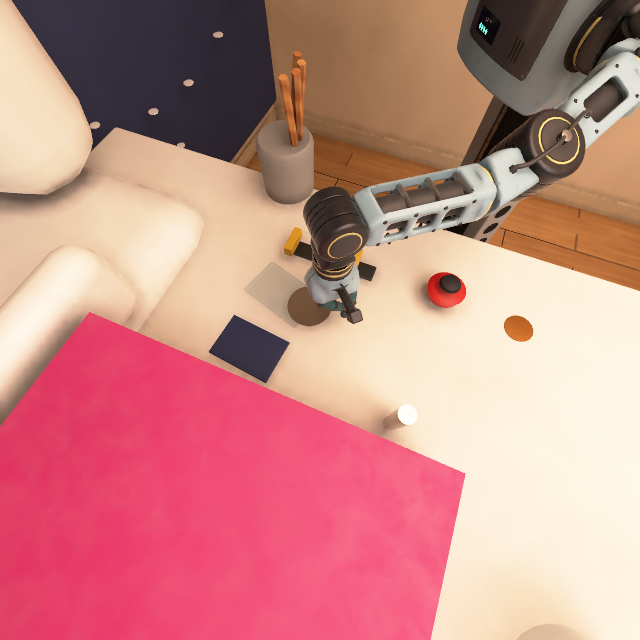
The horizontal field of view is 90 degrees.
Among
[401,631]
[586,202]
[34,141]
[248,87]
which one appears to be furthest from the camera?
[586,202]

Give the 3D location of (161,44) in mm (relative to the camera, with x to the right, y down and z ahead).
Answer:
(-519, -902, 1039)

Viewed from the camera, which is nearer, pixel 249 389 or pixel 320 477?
pixel 320 477

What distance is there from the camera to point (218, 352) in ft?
1.995

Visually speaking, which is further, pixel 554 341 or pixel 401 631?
pixel 554 341

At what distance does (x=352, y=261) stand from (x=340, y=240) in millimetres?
66

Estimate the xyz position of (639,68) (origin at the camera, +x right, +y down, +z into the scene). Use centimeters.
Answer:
(44.1, -34.7, 43.8)

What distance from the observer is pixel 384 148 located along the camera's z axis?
1.988 metres

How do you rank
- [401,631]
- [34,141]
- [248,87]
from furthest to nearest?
[248,87] > [34,141] > [401,631]

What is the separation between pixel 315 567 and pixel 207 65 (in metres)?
1.623

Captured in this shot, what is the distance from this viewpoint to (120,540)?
344mm

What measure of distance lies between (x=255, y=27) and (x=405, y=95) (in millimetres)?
804

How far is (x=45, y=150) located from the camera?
1.964 ft

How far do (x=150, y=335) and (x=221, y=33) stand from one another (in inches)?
48.12

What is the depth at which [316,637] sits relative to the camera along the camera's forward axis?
312mm

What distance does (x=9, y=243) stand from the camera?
644mm

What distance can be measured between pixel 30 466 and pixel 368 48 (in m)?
2.031

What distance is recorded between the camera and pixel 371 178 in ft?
6.333

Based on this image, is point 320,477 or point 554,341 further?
point 554,341

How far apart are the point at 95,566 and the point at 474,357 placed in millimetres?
628

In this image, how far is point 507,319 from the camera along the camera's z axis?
63.8cm

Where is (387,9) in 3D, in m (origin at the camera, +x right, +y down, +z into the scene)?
(0.303, -1.393, 1.425)

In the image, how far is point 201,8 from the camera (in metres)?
1.133
